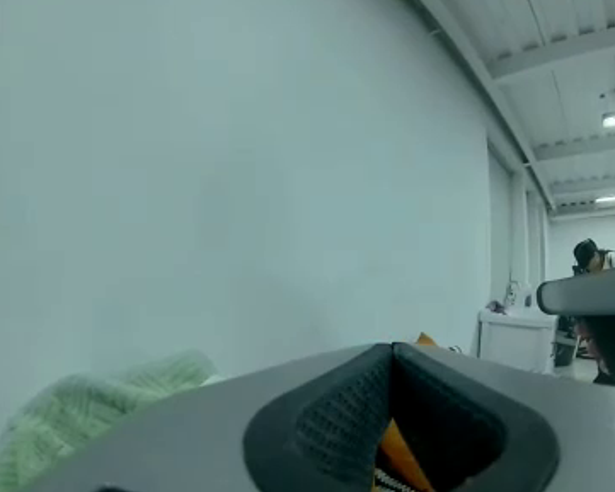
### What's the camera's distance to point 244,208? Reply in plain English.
Point 244,208 sits 74cm from the camera.

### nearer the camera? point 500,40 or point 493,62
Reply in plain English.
Comparing how far point 500,40 and point 493,62 are from the camera, the nearer is point 500,40.

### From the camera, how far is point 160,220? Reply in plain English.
Looking through the camera, point 160,220 is about 62cm away.

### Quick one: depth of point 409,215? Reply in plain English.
The distance from the camera to point 409,215 is 117cm.

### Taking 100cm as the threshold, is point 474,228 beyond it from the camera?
Yes.

